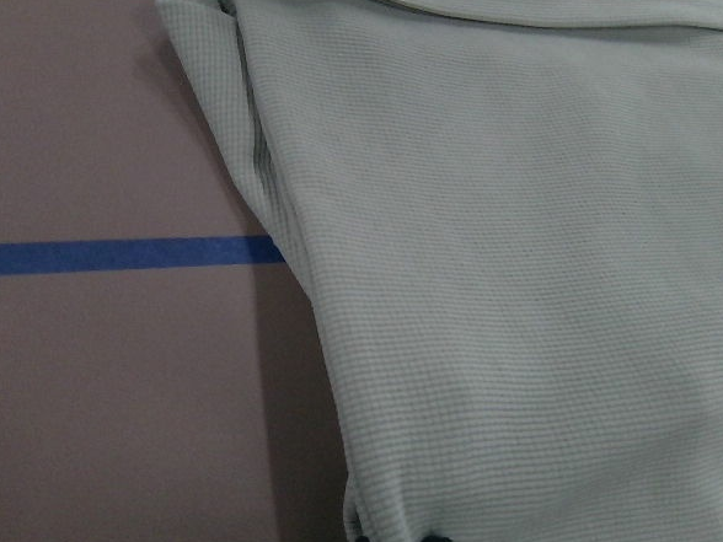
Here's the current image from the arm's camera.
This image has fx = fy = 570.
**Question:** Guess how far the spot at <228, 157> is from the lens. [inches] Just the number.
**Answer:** 8

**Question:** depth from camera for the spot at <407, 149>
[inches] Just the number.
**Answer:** 8

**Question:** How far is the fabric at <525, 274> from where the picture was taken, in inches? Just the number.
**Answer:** 8

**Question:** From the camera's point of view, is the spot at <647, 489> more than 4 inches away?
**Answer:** yes

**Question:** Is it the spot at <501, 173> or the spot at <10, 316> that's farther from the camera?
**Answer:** spot at <501, 173>

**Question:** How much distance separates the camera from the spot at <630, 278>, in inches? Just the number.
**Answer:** 8

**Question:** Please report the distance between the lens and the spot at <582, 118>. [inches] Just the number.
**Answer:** 10

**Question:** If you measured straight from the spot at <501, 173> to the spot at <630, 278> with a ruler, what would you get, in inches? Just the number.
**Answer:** 2

